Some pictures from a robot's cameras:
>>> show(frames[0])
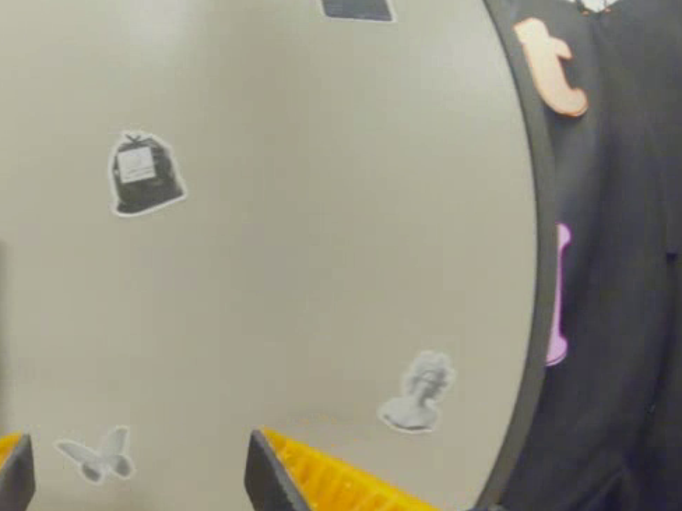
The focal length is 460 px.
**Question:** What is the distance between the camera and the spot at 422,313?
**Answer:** around 24.2 cm

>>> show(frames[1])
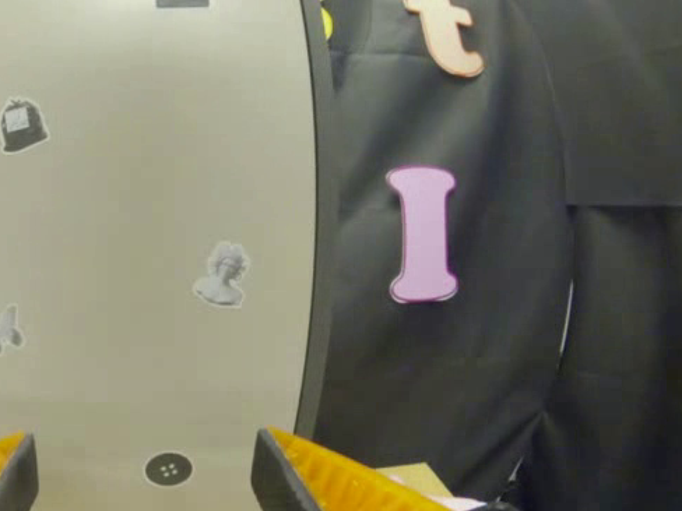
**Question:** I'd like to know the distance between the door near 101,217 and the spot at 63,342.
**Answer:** around 12.2 cm

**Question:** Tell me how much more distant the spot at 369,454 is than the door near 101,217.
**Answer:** around 69.2 cm

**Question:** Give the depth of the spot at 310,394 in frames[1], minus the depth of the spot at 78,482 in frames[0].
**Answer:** 15.8 cm

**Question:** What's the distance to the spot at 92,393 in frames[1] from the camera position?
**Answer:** around 30.9 cm

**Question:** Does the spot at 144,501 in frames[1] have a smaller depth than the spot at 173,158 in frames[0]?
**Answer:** no

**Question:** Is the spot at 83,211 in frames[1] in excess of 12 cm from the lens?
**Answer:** yes

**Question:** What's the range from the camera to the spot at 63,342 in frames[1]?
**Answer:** around 29.8 cm

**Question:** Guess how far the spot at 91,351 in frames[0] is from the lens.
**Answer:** around 22.0 cm

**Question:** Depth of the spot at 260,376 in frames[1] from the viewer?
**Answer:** around 35.3 cm

